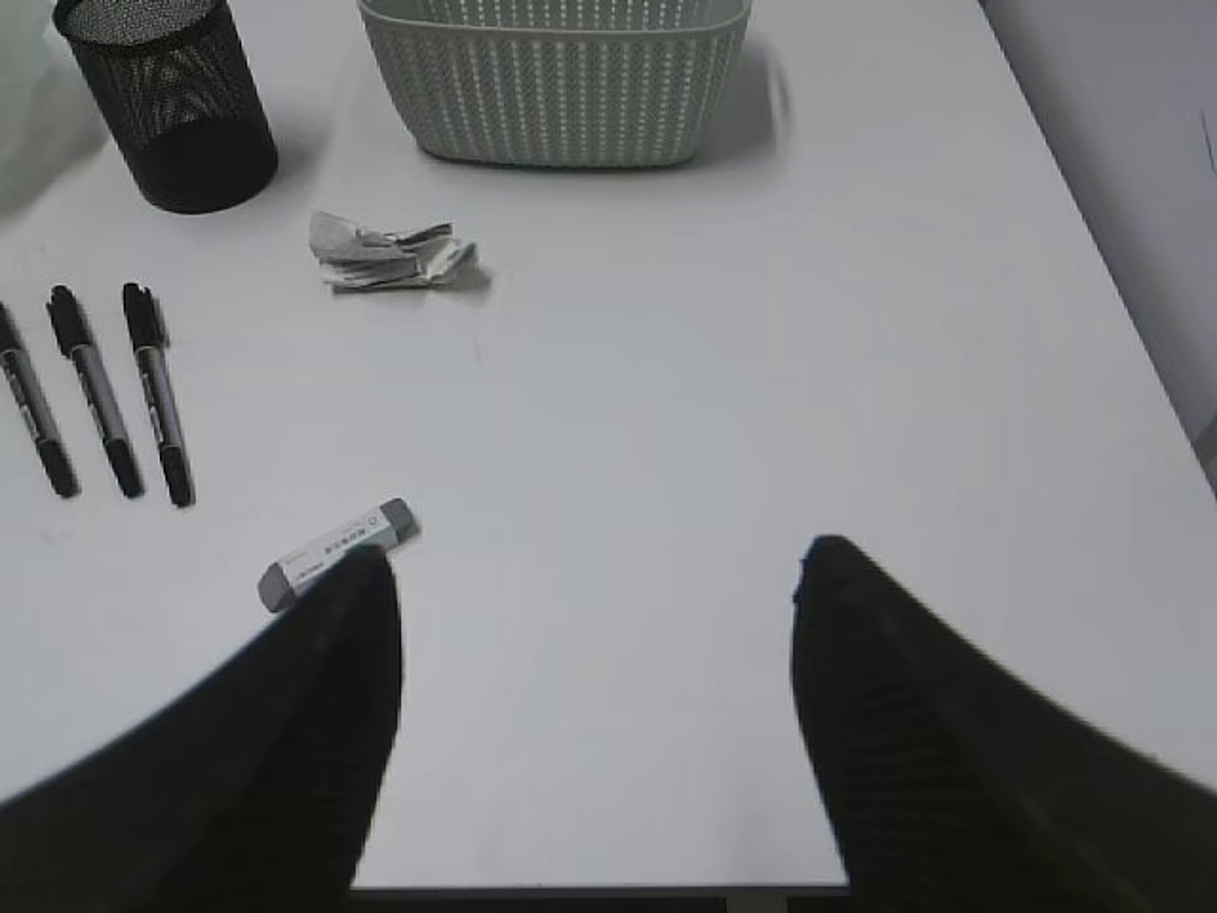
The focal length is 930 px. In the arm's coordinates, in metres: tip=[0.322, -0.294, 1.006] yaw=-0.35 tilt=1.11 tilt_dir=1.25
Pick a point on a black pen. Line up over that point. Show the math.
Black pen: at (73, 333)
Spot straight below the gripper: below the image
Error right in the image ≈ -0.251 m
Error up in the image ≈ 0.254 m
Image right, in the arm's axes = (cos(yaw), sin(yaw)) = (cos(-0.35), sin(-0.35)) = (0.939, -0.343)
Image up, in the arm's axes = (-sin(yaw), cos(yaw)) = (0.343, 0.939)
Move = error right · image right + error up · image up = -0.251 · (0.939, -0.343) + 0.254 · (0.343, 0.939) = (-0.149, 0.325) m
Goal = tip + move = (0.322, -0.294) + (-0.149, 0.325) = (0.173, 0.031) m
Length of the move = √((-0.149)² + 0.325²) = 0.358 m
Lined up to begin with (within 0.02 m)? 0.358 ≥ 0.02, so no
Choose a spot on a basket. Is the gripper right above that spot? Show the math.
Basket: at (552, 84)
Spot straight below the gripper: below the image
Error right in the image ≈ -0.027 m
Error up in the image ≈ 0.371 m
Image right, in the arm's axes = (cos(yaw), sin(yaw)) = (cos(-0.35), sin(-0.35)) = (0.939, -0.343)
Image up, in the arm's axes = (-sin(yaw), cos(yaw)) = (0.343, 0.939)
Move = error right · image right + error up · image up = -0.027 · (0.939, -0.343) + 0.371 · (0.343, 0.939) = (0.102, 0.358) m
Goal = tip + move = (0.322, -0.294) + (0.102, 0.358) = (0.424, 0.064) m
Length of the move = √(0.102² + 0.358²) = 0.372 m
Lined up (within 0.02 m)? 0.372 ≥ 0.02, so no
